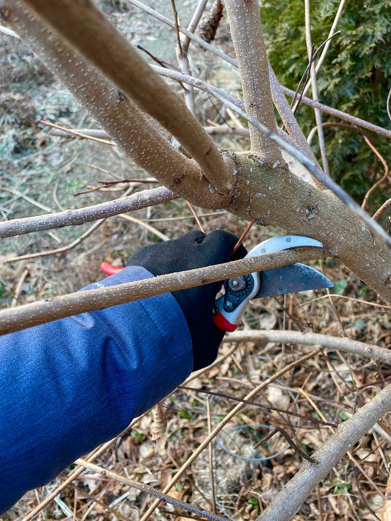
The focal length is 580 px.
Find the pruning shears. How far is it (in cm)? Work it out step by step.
Position in the image: (260, 280)
Edges: (103, 272), (317, 271)
Span in the image = sqrt((317 - 103)**2 + (272 - 271)**2) = 214 px
Actual span ~ 18.7 cm
Distance from the camera = focal length * actual span / span in the image = 580 * 18.7 / 214 = 50.7 cm
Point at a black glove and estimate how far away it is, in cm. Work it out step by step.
Position in the image: (197, 296)
Edges: (184, 235), (208, 364)
Span in the image = sqrt((208 - 184)**2 + (364 - 235)**2) = 131 px
Actual span ~ 11.5 cm
Distance from the camera = focal length * actual span / span in the image = 580 * 11.5 / 131 = 50.9 cm
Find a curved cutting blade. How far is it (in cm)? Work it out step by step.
Position in the image: (290, 280)
Edges: (261, 283), (326, 277)
Span in the image = sqrt((326 - 261)**2 + (283 - 277)**2) = 65 px
Actual span ~ 5.7 cm
Distance from the camera = focal length * actual span / span in the image = 580 * 5.7 / 65 = 50.9 cm
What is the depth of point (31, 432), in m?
0.429
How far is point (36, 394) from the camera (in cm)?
43.5
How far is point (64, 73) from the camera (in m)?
0.322
